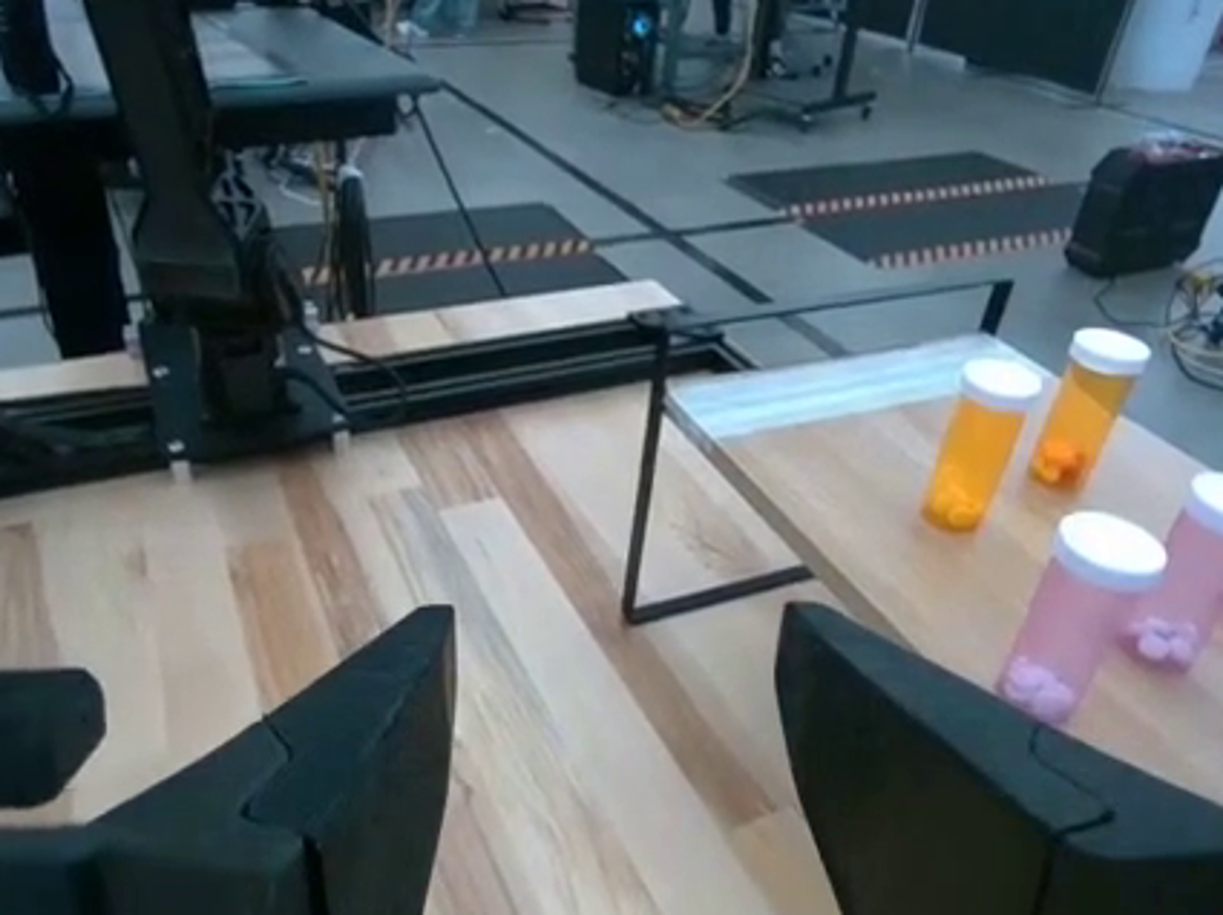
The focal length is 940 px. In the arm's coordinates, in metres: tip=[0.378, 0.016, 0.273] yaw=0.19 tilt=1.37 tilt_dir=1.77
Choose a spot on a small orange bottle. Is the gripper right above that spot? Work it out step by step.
Small orange bottle: pixel (1002, 384)
Spot straight below the gripper: below the image
Error right in the image: about 0.151 m
Error up in the image: about 0.212 m
Image right, in the arm's axes = (cos(yaw), sin(yaw)) = (cos(0.19), sin(0.19)) = (0.982, 0.189)
Image up, in the arm's axes = (-sin(yaw), cos(yaw)) = (-0.189, 0.982)
Move = error right * image right + error up * image up = 0.151 * (0.982, 0.189) + 0.212 * (-0.189, 0.982) = (0.108, 0.237) m
New position = tip + move = (0.378, 0.016) + (0.108, 0.237) = (0.486, 0.253) m
Distance to move = sqrt(0.108^2 + 0.237^2) = 0.260 m
Lined up (within 0.02 m)? 0.260 >= 0.02, so no
